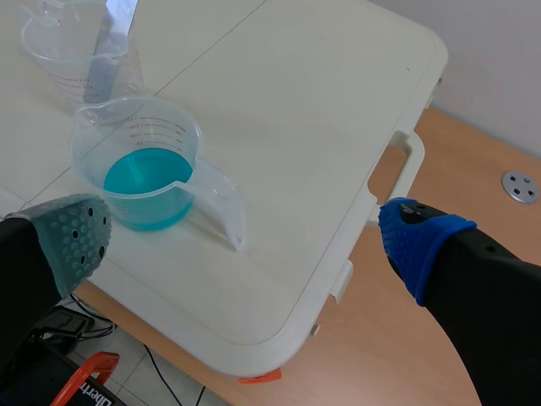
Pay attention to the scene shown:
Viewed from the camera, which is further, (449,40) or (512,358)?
(449,40)

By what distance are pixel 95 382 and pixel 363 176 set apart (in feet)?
1.37

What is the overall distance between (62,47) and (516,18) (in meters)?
0.66

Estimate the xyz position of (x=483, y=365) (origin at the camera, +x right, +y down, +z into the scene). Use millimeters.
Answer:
(47, 37, 74)

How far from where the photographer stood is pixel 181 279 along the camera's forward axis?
0.28 m

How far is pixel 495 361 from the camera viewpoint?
7.0 cm

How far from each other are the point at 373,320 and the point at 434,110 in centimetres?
50.8

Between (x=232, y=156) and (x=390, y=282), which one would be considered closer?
(x=232, y=156)

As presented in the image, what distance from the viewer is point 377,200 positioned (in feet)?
1.20

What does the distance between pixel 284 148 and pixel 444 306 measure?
0.954ft

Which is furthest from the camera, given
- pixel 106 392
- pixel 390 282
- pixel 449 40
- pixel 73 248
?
pixel 449 40

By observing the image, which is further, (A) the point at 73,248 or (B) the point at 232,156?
(B) the point at 232,156

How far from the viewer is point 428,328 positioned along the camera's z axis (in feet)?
1.70

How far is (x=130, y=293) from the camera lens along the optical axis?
0.893 feet

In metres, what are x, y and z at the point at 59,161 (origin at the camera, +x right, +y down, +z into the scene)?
(-0.211, -0.039, 0.320)

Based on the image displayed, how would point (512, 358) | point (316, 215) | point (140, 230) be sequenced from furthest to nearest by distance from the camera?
point (316, 215) > point (140, 230) > point (512, 358)

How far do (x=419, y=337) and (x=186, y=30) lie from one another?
560 millimetres

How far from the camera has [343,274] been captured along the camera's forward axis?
315mm

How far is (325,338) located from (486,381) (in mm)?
458

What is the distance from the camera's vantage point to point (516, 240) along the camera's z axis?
24.62 inches

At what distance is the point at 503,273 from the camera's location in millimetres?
68

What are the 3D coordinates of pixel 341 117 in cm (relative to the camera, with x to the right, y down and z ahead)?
(7.9, -10.1, 39.5)

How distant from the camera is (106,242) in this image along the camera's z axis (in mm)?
109
